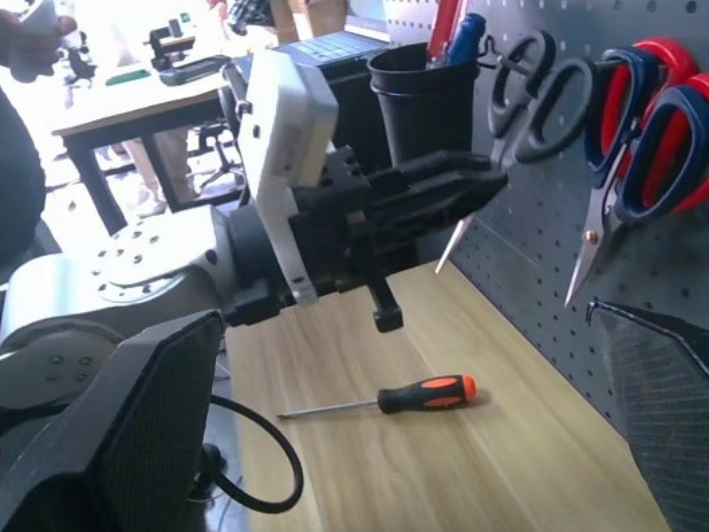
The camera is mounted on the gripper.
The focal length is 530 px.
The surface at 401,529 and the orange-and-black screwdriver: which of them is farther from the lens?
the orange-and-black screwdriver
